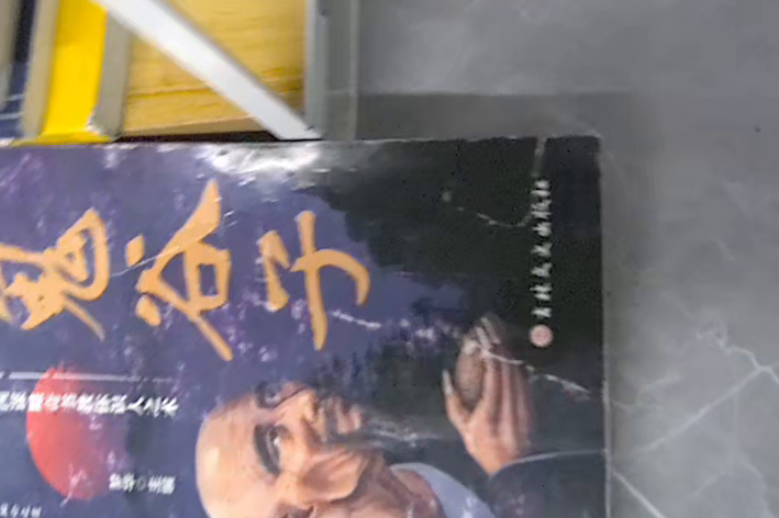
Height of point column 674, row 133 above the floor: 0 cm
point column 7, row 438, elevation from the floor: 2 cm
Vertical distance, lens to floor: 22 cm
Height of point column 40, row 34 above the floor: 6 cm
